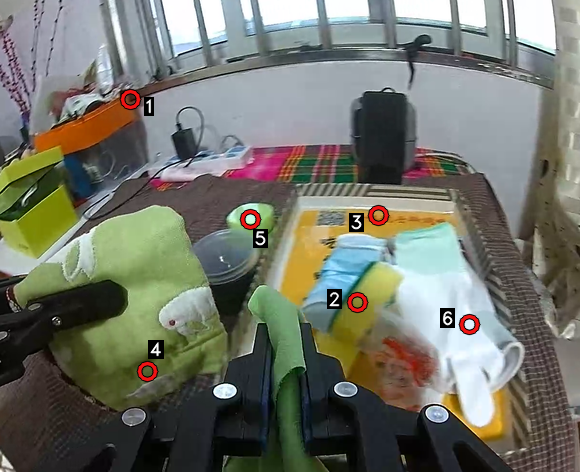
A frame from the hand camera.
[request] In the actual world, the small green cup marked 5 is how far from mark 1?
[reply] Around 67.5 centimeters.
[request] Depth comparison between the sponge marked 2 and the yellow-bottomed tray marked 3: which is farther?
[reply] I think the yellow-bottomed tray.
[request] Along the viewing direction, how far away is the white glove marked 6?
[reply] Approximately 20.1 centimeters.
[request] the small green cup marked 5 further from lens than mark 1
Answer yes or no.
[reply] No.
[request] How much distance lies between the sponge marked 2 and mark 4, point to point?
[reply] 14.5 centimeters
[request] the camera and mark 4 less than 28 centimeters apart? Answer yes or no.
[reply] Yes.
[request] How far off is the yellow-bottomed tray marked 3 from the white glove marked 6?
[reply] Straight line: 20.7 centimeters.
